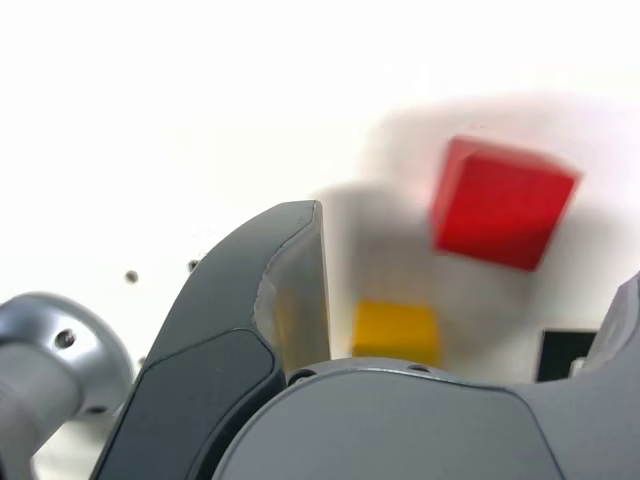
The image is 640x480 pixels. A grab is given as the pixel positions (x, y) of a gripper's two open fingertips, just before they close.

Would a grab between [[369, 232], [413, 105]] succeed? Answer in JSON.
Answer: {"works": false, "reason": "misses"}

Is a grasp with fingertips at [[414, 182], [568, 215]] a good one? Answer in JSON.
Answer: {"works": true}

